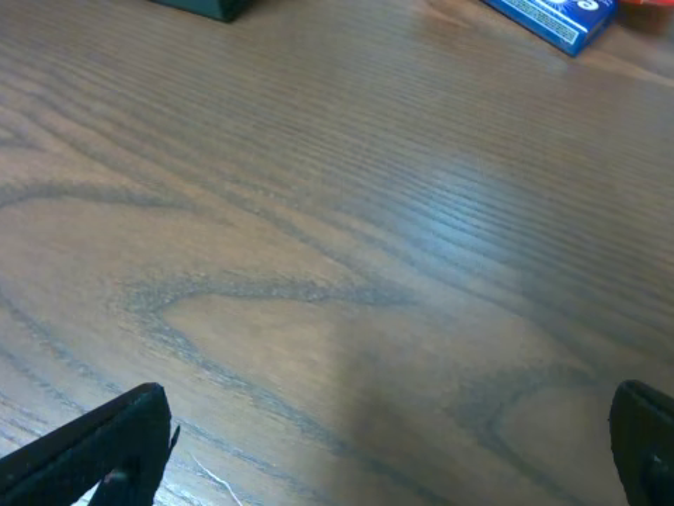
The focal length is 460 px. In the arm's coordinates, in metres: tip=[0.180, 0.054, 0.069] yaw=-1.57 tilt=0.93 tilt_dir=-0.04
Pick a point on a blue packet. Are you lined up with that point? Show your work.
Blue packet: at (566, 21)
Spot straight below the gripper: (370, 452)
Offset right in the image ≈ 0.105 m
Offset up in the image ≈ 0.223 m
Image right, in the arm's axes = (cos(yaw), sin(yaw)) = (cos(-1.57), sin(-1.57)) = (0.001, -1.000)
Image up, in the arm's axes = (-sin(yaw), cos(yaw)) = (1.000, 0.001)
Move = offset right · image right + offset up · image up = 0.105 · (0.001, -1.000) + 0.223 · (1.000, 0.001) = (0.223, -0.105) m
Target = tip + move = (0.180, 0.054) + (0.223, -0.105) = (0.403, -0.051) m
Length of the move = √(0.223² + (-0.105)²) = 0.246 m
Lined up (within 0.02 m)? 0.246 ≥ 0.02, so no
